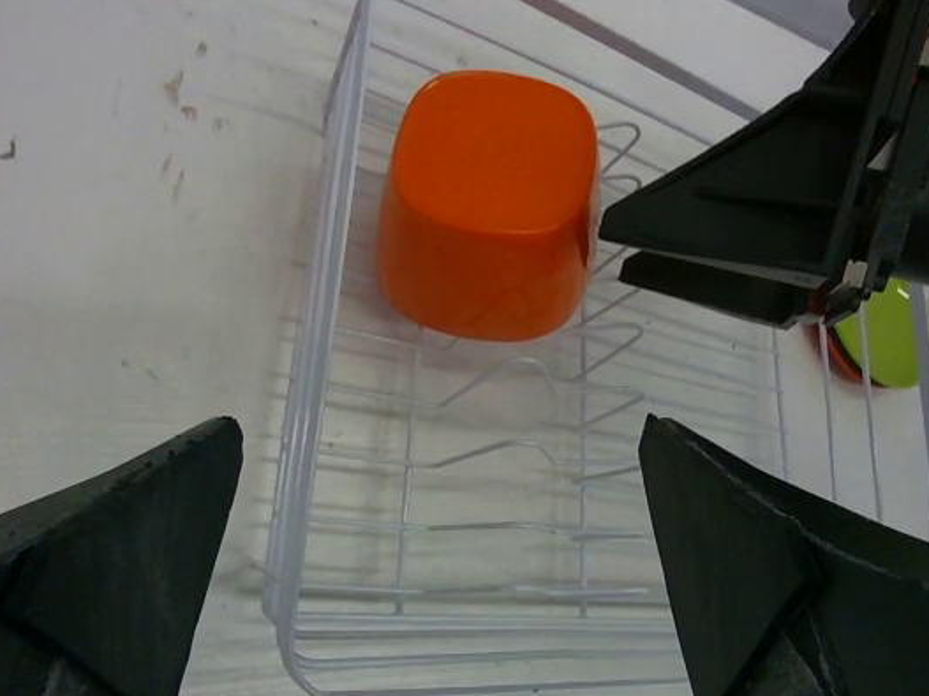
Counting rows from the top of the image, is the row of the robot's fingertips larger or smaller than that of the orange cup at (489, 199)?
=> larger
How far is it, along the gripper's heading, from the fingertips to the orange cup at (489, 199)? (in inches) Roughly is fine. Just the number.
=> 6
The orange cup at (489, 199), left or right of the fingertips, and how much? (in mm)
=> 16 right
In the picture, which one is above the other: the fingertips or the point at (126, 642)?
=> the fingertips
